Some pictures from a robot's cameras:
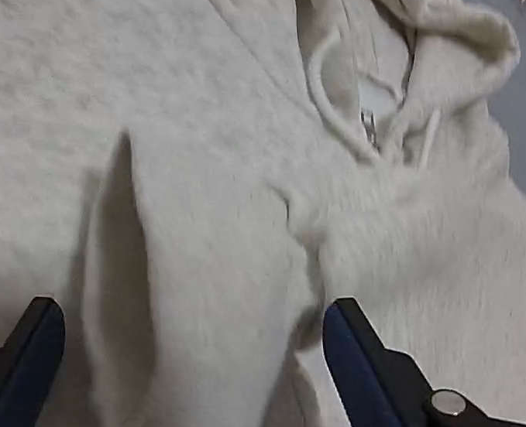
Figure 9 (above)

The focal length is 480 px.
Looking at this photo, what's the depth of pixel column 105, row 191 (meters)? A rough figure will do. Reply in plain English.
It's about 0.13m away.

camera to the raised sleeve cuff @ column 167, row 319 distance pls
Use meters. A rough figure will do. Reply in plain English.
It's about 0.11m away.

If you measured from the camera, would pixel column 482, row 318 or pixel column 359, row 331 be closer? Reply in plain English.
The closer one is pixel column 359, row 331.

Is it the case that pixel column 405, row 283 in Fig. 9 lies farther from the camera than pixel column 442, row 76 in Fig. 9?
No

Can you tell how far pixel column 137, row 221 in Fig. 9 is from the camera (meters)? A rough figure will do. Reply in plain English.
That's 0.13m.

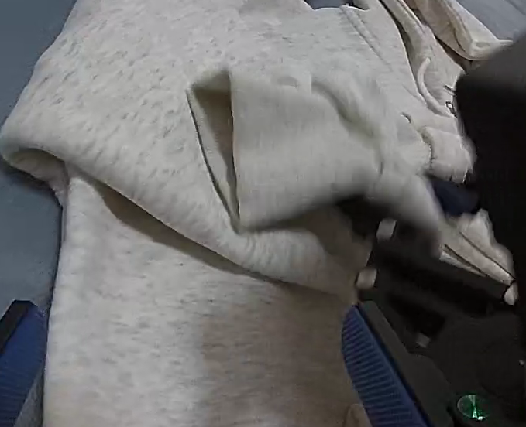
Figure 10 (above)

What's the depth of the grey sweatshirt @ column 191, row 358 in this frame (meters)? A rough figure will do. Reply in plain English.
0.18m, roughly.

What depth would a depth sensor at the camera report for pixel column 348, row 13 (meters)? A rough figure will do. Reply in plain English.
I'd estimate 0.39m.

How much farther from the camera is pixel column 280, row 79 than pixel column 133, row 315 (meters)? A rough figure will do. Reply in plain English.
0.03m behind.

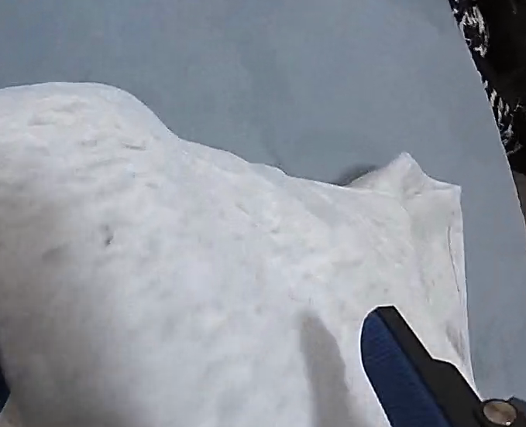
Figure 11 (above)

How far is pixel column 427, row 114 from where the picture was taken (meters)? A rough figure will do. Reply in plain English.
0.55m from the camera.

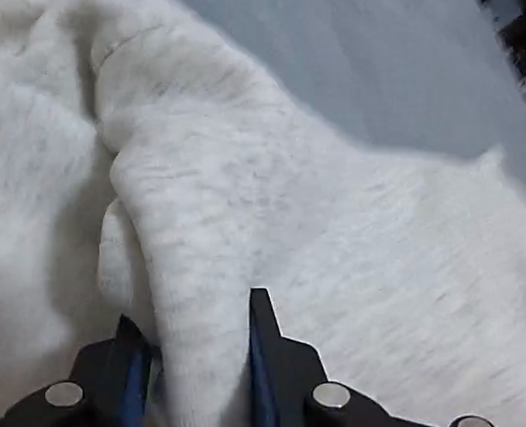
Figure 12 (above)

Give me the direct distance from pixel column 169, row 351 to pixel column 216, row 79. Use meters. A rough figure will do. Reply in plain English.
Roughly 0.07m in a straight line.

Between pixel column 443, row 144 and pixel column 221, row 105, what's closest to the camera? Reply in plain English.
Pixel column 221, row 105, by the look of it.

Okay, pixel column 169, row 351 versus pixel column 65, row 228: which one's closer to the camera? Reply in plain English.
Pixel column 169, row 351 is nearer the lens.

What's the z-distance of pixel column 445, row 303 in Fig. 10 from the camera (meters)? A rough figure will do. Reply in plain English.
0.16m or so.

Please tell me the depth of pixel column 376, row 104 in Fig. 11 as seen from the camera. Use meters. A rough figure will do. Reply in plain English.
Close to 0.47m.

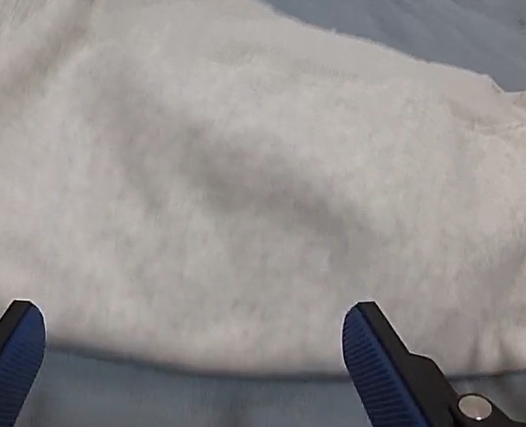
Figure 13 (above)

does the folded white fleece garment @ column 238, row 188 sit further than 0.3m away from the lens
No

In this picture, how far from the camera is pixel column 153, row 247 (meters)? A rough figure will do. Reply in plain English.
That's 0.21m.

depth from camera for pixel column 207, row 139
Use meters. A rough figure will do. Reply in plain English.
It's about 0.22m away.

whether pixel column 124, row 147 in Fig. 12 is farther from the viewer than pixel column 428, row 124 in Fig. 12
No

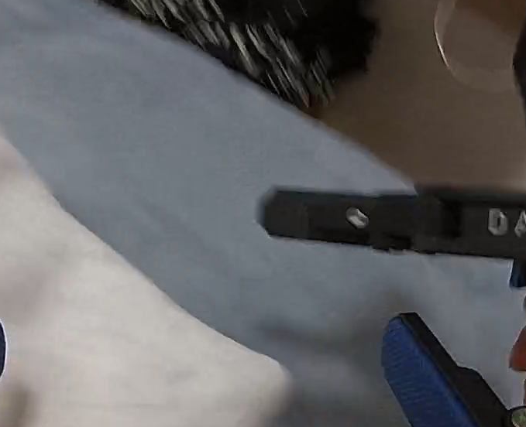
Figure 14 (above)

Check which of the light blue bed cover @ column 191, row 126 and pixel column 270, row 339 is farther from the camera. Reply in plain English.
Farther: the light blue bed cover @ column 191, row 126

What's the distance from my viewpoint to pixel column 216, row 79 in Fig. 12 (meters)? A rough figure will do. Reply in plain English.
It's 0.13m away.

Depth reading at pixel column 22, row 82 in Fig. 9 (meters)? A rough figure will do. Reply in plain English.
About 0.13m from the camera.

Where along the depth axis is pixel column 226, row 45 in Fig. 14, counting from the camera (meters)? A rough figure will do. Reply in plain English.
Its depth is about 0.82m.

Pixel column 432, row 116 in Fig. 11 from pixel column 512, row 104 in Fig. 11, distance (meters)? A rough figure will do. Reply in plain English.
Roughly 0.54m in a straight line.

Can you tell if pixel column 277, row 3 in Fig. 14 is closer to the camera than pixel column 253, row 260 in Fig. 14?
No

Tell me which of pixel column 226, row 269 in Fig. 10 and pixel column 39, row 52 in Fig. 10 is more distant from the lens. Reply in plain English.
It's pixel column 39, row 52 in Fig. 10.

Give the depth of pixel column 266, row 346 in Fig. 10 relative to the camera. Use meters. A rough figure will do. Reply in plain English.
About 0.19m.

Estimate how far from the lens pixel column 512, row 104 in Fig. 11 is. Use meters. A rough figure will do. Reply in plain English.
Somewhere near 0.95m.

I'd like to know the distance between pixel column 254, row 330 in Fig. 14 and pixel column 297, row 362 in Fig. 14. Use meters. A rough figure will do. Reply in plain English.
It's about 0.04m.

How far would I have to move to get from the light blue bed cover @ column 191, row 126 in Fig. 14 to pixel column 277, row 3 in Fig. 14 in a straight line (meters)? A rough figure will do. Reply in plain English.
Looks like 0.48m.

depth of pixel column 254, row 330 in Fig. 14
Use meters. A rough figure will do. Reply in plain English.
About 0.32m from the camera.

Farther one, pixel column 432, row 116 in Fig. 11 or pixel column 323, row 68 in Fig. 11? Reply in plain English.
Looks like pixel column 432, row 116 in Fig. 11.

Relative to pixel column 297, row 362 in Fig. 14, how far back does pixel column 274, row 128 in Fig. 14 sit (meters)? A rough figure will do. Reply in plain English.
Roughly 0.20m farther from the camera.

